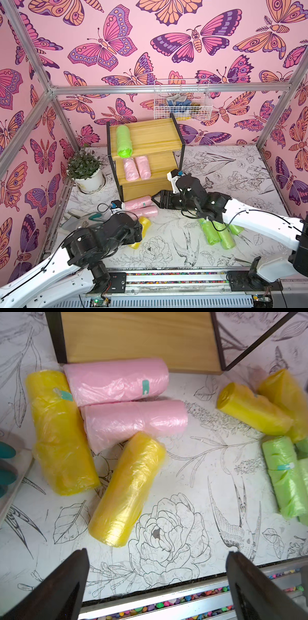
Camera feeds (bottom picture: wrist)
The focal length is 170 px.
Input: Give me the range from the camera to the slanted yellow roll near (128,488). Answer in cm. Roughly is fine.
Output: 22 cm
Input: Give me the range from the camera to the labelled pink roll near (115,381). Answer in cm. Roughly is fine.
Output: 23 cm
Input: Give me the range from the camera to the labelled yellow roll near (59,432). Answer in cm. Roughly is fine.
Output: 20 cm
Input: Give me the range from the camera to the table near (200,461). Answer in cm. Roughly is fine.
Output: 31 cm
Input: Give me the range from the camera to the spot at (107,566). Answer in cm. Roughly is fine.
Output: 24 cm
